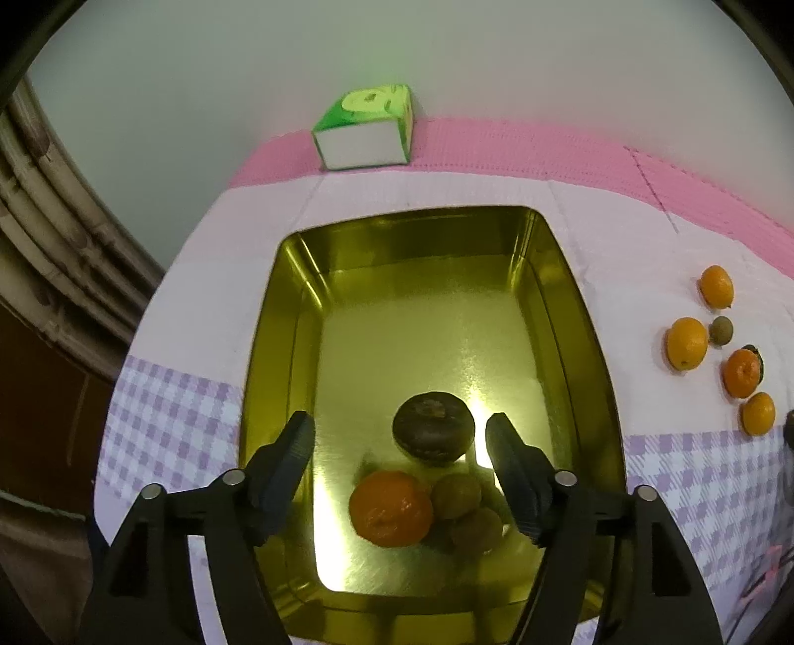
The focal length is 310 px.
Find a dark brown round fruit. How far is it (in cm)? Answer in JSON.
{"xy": [434, 424], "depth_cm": 14.0}
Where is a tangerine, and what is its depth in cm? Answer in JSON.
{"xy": [390, 507], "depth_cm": 12.0}
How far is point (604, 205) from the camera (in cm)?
23.3
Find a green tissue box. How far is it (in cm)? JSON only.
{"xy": [367, 126], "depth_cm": 25.3}
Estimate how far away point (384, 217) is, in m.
0.186
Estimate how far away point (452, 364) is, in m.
0.181
